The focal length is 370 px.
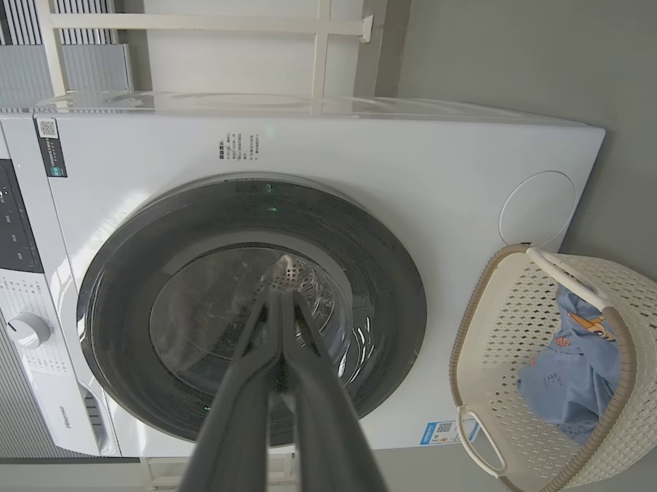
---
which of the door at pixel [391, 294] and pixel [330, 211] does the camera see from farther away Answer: the door at pixel [391, 294]
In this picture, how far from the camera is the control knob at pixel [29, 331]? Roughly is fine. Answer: 456 millimetres
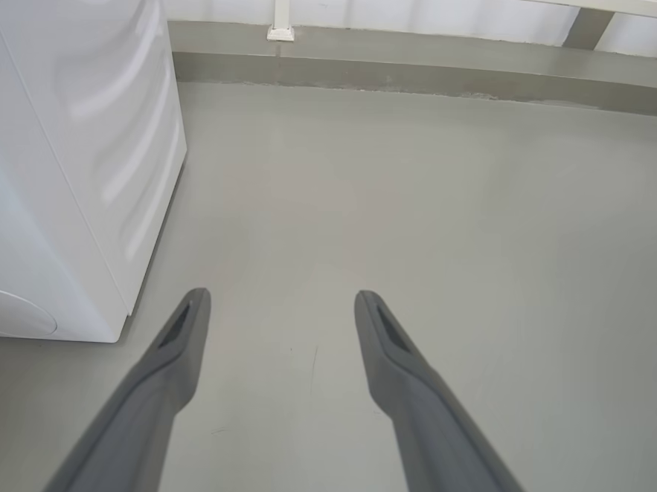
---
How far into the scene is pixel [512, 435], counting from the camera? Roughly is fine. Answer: 407 millimetres
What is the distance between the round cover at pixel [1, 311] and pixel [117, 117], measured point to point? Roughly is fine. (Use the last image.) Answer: 227 millimetres
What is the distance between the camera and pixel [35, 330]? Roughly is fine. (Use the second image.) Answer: 348 millimetres
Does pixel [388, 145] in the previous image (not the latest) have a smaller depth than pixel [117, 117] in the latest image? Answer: no
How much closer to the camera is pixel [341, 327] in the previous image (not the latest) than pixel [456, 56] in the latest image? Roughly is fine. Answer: 383 millimetres
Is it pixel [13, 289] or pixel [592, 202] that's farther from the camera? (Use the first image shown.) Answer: pixel [592, 202]
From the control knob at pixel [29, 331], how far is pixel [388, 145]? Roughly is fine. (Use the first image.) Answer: 534 millimetres
